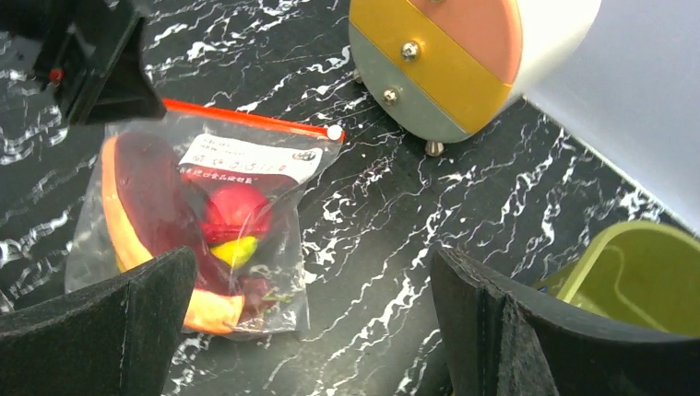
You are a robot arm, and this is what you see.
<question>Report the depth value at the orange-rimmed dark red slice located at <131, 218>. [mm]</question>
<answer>Measured from the camera, the orange-rimmed dark red slice located at <131, 218> is 371 mm away.</answer>
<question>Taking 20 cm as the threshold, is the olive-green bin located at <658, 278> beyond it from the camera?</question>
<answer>yep</answer>
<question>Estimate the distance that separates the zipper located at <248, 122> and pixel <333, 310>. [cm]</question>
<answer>In the real scene, the zipper located at <248, 122> and pixel <333, 310> are separated by 23.2 cm, point to point.</answer>
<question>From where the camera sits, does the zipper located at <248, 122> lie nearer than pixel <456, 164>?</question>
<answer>yep</answer>
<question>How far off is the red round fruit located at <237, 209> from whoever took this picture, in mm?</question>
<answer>The camera sees the red round fruit located at <237, 209> at a depth of 389 mm.</answer>
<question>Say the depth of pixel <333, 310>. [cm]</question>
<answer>Along the camera's viewing axis, pixel <333, 310> is 43.7 cm out.</answer>
